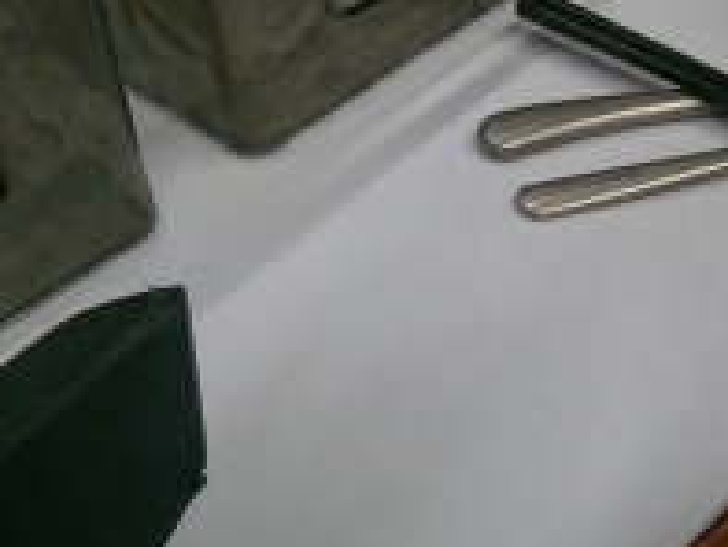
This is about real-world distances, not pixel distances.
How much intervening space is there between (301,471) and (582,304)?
0.08 metres

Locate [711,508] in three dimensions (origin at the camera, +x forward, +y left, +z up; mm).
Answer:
(163, -75, -51)

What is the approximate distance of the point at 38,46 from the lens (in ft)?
0.58

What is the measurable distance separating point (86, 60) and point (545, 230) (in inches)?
4.75

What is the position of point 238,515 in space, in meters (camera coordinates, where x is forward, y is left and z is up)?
(0.171, 0.024, -0.049)

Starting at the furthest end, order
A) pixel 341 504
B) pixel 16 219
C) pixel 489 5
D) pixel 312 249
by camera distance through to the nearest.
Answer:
1. pixel 489 5
2. pixel 312 249
3. pixel 16 219
4. pixel 341 504

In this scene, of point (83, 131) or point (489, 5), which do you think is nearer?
point (83, 131)

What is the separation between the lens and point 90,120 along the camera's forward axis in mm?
196

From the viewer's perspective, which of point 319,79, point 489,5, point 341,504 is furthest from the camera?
point 489,5

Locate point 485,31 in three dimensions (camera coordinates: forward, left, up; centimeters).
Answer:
(29.4, -4.6, 9.0)

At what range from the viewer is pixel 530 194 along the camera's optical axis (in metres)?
0.23

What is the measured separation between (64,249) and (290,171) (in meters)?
0.07

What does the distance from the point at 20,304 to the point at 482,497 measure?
11.8 cm

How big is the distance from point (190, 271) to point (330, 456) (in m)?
0.07

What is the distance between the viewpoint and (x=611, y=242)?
219 mm

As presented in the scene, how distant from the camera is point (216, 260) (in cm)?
22.2

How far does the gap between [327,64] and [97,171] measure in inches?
3.04

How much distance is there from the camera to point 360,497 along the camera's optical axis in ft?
0.56

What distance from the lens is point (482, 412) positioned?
184mm

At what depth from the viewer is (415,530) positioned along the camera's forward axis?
0.546 feet

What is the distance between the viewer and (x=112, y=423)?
0.252 feet

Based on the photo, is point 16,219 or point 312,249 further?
point 312,249

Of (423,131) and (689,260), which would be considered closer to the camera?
(689,260)
